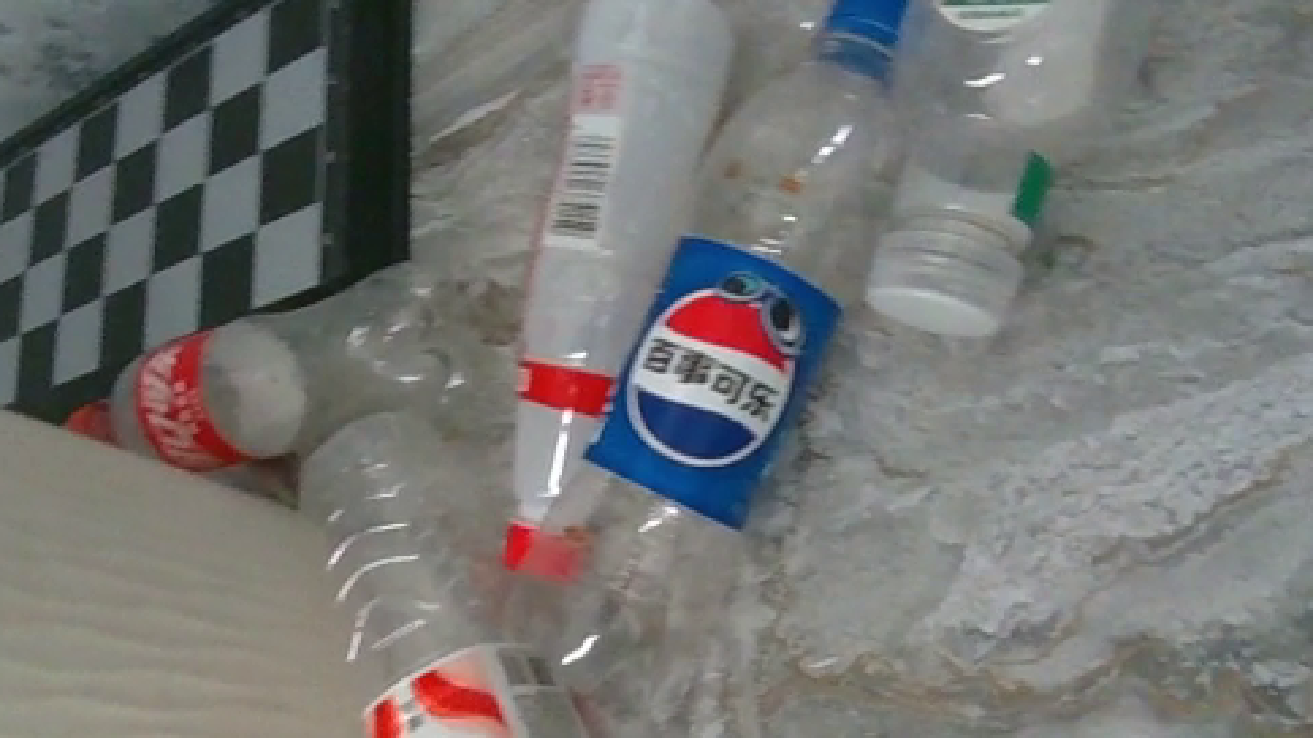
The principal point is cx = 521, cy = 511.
If the camera's axes are x right, y down, z forward, what are the coordinates of the Pepsi-labelled bottle relative to the camera, in m? -> (0.039, 0.019, 0.385)
